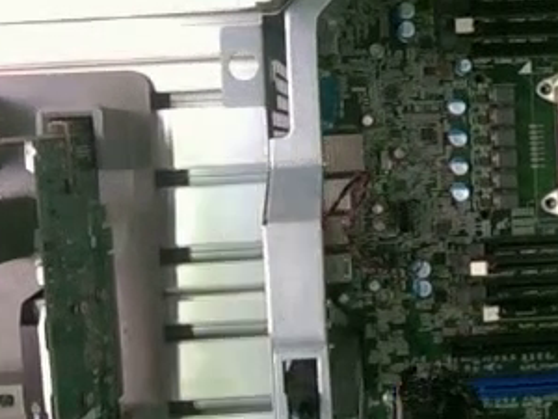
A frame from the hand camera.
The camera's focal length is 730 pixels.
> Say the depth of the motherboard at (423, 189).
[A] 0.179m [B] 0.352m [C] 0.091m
[B] 0.352m
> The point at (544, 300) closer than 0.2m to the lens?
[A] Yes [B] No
[B] No
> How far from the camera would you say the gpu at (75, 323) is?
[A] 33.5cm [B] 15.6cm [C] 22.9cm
[A] 33.5cm
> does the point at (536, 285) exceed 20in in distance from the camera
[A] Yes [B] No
[B] No
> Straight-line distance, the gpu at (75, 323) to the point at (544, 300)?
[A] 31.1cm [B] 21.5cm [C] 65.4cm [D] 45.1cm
[B] 21.5cm
